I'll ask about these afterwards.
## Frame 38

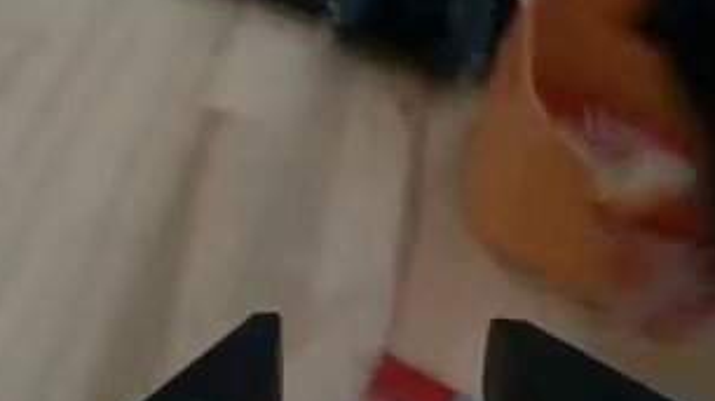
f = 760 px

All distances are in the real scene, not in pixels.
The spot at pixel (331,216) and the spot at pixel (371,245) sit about 0.03 m from each other.
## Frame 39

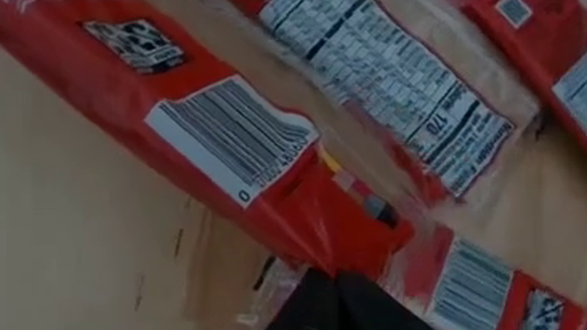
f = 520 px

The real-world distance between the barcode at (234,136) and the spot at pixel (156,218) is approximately 0.08 m.
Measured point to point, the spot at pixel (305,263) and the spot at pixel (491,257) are 0.12 m apart.
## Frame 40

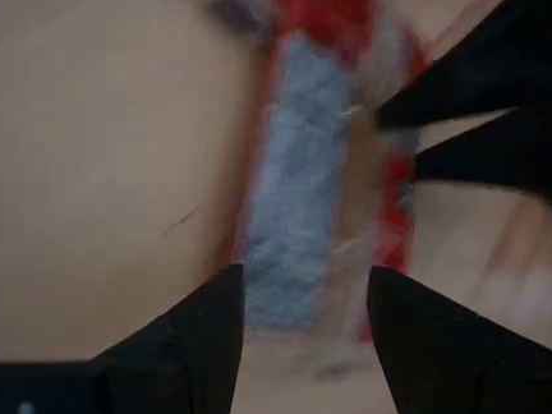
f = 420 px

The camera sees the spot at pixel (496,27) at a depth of 0.16 m.
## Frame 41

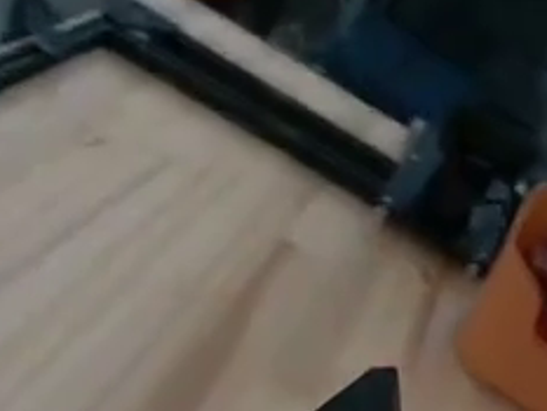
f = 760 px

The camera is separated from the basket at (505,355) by 0.57 m.
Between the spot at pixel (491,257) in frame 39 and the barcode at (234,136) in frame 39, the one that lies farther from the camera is the spot at pixel (491,257) in frame 39.
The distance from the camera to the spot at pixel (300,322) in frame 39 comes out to 0.08 m.
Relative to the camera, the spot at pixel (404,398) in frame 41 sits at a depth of 0.57 m.
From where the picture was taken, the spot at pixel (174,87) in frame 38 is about 0.48 m away.
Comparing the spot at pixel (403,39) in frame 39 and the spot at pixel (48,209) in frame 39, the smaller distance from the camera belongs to the spot at pixel (48,209) in frame 39.
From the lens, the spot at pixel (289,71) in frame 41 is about 0.90 m away.
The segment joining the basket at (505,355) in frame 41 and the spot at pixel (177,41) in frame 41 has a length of 0.47 m.
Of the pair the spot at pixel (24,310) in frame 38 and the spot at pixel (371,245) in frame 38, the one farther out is the spot at pixel (371,245) in frame 38.
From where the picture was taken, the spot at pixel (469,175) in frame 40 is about 0.20 m away.
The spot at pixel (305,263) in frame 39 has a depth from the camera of 0.10 m.
